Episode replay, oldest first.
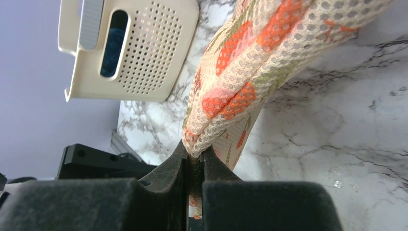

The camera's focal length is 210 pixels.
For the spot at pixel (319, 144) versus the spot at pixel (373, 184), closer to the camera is the spot at pixel (373, 184).
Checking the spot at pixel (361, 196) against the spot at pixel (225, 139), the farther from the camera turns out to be the spot at pixel (361, 196).
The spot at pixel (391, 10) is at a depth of 7.3 inches.
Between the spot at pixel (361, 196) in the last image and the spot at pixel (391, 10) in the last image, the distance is 6.8 inches.
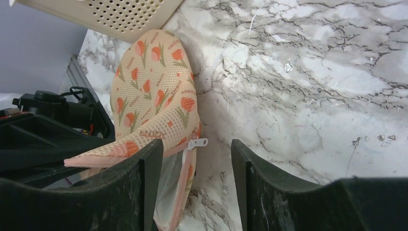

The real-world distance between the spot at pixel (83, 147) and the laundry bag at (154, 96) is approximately 5.7 inches.
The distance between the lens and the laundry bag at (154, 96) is 11.6 inches.
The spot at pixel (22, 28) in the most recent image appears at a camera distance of 22.5 inches.
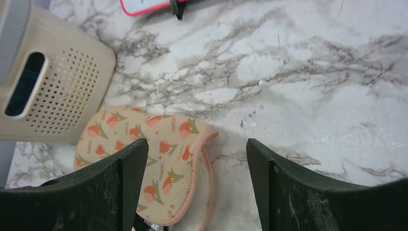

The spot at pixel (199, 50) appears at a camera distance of 14.2 inches.
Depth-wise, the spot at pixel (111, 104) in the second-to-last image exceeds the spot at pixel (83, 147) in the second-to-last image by 8.6 inches.
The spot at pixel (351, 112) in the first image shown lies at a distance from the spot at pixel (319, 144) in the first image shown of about 1.8 inches.
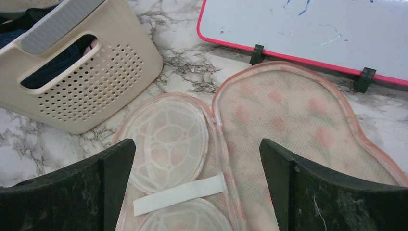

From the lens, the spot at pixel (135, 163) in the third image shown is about 4.8 inches away.
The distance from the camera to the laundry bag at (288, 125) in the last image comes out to 11.7 inches.
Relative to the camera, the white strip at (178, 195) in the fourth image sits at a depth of 11.8 inches.
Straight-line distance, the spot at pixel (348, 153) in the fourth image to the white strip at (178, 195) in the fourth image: 9.2 inches.
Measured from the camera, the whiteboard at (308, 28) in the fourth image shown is 11.5 inches away.
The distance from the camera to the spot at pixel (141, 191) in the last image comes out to 12.7 inches.
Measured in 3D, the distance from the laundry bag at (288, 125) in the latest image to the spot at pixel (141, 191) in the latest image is 9.6 inches.
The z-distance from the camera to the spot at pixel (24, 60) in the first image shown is 23.2 inches.
